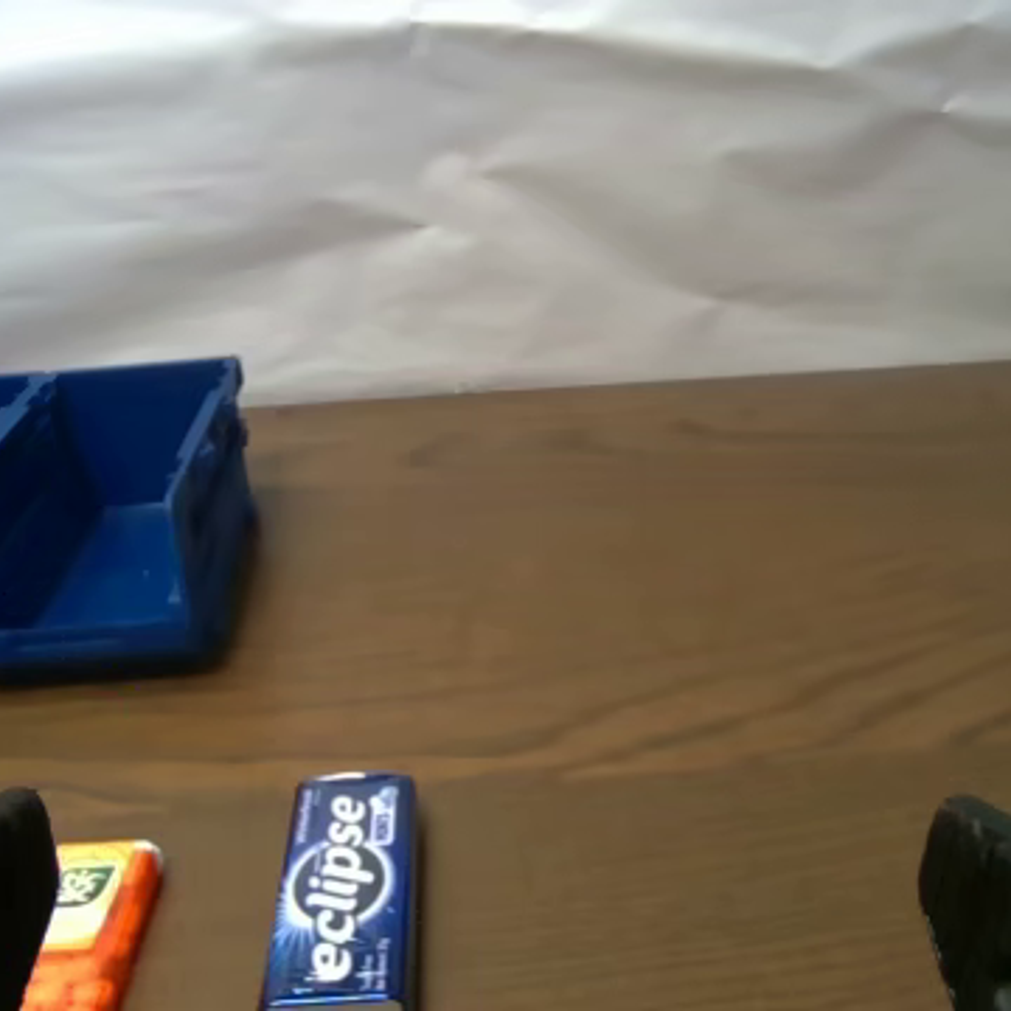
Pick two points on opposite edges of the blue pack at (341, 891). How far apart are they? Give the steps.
Physical span ≈ 3.7 cm
Edges: (282, 891), (414, 891)
Apparent span = 414 − 282 = 132 px
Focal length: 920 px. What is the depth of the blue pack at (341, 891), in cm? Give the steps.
Distance = focal length × physical span ÷ apparent span = 920 × 3.7 ÷ 132 = 25.8 cm
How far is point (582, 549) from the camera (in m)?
0.455
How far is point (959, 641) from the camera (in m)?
0.381
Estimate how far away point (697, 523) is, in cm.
47.1
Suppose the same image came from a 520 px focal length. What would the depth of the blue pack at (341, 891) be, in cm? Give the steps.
Distance = focal length × physical span ÷ apparent span = 520 × 3.7 ÷ 132 = 14.6 cm
